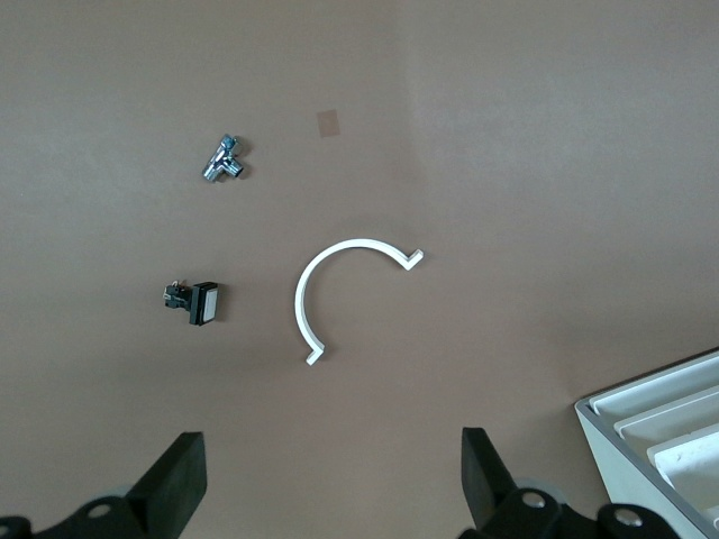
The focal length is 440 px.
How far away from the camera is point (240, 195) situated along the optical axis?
53.3 cm

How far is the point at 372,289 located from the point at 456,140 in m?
0.206

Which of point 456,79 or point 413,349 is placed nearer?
point 456,79

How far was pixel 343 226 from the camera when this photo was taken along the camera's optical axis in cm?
53.7

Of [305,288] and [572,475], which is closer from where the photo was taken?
[305,288]

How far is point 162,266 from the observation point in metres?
0.550

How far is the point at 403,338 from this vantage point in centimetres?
55.9

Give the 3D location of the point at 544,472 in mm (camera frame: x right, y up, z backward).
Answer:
(245, -268, -585)

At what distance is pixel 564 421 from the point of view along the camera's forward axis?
573 millimetres

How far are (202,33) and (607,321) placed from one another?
60.5cm

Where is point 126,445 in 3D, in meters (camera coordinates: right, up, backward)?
(-0.324, -0.234, -0.590)

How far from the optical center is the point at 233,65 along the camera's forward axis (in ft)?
1.669

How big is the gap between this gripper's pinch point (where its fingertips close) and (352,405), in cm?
42.6

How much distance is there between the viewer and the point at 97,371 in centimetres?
57.4

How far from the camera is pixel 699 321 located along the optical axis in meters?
0.547

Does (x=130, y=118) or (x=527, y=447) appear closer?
(x=130, y=118)

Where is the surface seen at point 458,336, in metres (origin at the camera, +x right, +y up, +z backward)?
(0.123, -0.079, -0.557)

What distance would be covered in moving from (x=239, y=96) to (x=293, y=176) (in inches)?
4.45

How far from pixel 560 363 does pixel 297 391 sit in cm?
34.4

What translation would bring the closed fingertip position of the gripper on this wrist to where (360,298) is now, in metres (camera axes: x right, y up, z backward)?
(0.007, 0.032, -0.387)

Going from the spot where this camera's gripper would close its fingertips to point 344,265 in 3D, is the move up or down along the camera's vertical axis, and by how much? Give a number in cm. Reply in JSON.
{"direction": "up", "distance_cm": 7.3}

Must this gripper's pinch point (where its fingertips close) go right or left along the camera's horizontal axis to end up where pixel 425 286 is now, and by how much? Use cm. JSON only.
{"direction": "right", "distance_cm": 8.8}

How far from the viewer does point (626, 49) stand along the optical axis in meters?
0.498

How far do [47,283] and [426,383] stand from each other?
50.6 cm

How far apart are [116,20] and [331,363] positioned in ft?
1.589
